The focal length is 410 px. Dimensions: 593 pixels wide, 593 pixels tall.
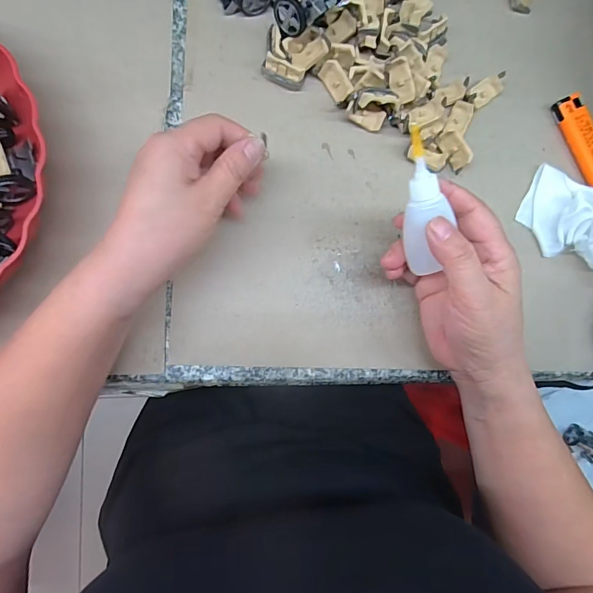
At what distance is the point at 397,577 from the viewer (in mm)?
193

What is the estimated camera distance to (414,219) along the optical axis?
25.9 cm

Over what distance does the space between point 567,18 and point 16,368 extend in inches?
20.14

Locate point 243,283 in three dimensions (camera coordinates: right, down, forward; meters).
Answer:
(-0.040, -0.009, 0.316)

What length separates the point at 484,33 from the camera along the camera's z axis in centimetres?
37.0

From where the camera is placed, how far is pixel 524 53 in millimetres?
375

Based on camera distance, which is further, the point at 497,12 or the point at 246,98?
the point at 497,12

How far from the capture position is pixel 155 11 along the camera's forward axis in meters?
0.341

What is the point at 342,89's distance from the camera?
339 mm

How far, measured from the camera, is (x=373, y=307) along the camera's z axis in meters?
0.324

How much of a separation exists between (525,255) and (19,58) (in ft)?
1.374

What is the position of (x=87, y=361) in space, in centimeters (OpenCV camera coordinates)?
(-11.9, 3.8, 23.4)

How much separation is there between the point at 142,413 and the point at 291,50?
0.380m

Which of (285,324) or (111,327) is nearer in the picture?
(111,327)

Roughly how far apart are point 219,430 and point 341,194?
24.1 centimetres

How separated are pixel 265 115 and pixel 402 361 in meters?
0.223

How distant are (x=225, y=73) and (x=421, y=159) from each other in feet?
0.615

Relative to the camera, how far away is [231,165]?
0.254 metres

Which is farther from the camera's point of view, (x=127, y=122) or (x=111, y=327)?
(x=127, y=122)

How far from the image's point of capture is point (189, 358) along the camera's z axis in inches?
11.98

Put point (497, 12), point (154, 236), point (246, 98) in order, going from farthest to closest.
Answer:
point (497, 12) → point (246, 98) → point (154, 236)

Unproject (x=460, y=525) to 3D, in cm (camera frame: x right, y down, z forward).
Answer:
(9.8, 13.8, 24.1)

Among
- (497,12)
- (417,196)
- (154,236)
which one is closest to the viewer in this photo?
(154,236)
